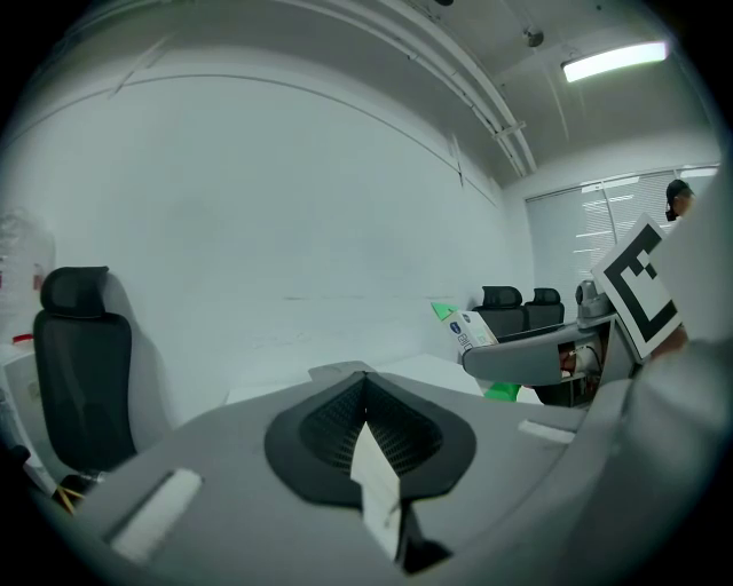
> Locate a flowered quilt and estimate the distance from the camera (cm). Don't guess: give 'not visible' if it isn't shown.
not visible
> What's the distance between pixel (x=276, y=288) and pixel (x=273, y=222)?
~24.3 cm
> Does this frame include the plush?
nope
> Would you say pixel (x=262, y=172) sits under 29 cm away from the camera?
nope
